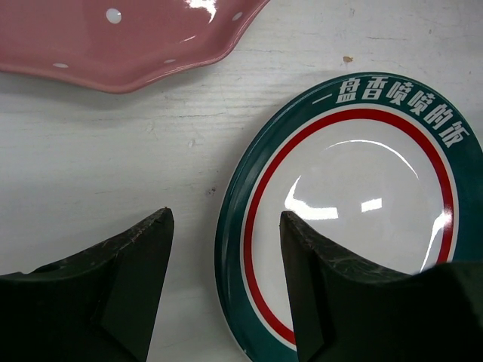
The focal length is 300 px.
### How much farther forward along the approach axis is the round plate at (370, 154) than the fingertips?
Approximately 5.8 cm.

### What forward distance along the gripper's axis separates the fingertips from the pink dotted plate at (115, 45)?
Approximately 5.6 cm.

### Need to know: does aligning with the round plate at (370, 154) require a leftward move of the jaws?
No.

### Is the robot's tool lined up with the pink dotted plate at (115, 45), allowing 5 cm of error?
No.

